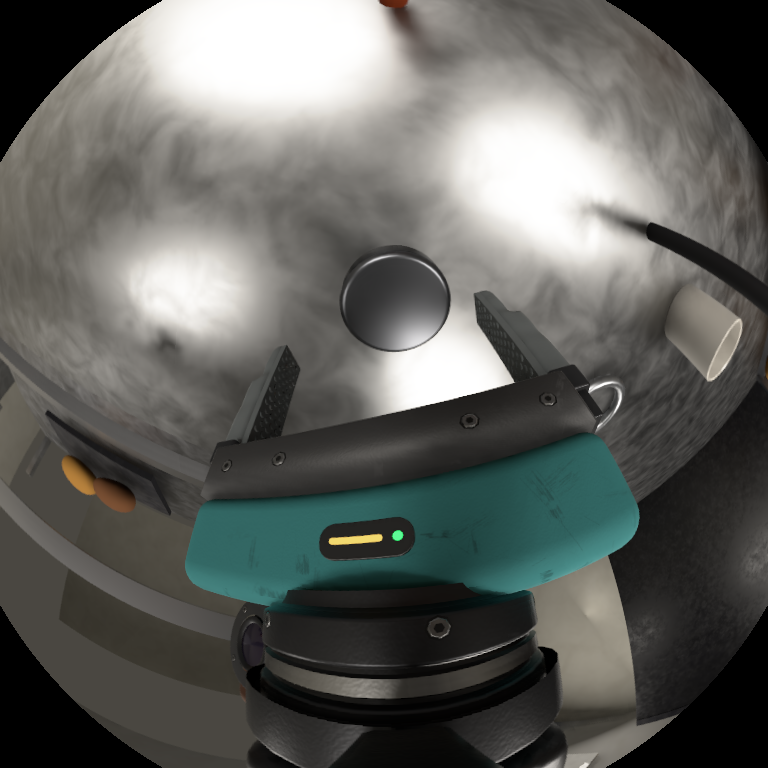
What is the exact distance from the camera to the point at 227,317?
192 mm

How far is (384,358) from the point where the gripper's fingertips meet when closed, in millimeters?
78

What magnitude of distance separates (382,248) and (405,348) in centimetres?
6.1

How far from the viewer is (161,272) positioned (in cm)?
15.6

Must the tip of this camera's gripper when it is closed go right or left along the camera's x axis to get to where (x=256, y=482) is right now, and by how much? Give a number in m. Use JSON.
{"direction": "left", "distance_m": 0.032}

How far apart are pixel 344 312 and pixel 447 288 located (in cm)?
5.9

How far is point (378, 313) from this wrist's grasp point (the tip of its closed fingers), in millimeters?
10

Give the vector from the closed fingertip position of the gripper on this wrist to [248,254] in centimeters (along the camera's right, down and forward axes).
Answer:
(-9.6, -6.4, 1.1)

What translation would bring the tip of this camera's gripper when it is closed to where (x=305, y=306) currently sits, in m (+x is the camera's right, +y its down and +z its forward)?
(-0.058, -0.029, 0.042)

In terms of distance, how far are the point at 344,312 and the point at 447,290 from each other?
59mm

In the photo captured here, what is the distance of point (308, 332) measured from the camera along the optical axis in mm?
207

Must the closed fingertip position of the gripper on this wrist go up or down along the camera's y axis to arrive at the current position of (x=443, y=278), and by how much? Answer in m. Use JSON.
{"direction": "up", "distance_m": 0.027}

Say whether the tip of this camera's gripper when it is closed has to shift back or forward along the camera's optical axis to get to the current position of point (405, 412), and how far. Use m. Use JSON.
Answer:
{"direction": "back", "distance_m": 0.082}

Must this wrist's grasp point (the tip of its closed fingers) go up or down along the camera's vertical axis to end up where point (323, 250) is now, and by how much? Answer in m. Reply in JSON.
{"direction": "up", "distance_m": 0.062}

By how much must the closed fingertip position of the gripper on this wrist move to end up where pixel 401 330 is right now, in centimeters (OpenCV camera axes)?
(1.2, -0.1, 0.4)

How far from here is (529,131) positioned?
103 millimetres

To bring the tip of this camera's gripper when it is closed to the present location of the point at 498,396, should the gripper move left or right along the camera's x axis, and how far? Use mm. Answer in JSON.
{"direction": "right", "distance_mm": 30}

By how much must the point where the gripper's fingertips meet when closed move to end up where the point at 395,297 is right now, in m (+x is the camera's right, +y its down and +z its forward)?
(0.008, -0.017, -0.010)

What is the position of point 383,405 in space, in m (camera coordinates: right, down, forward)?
(-0.001, 0.021, 0.265)

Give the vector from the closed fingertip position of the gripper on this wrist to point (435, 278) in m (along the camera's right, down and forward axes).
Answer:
(0.029, -0.026, -0.017)
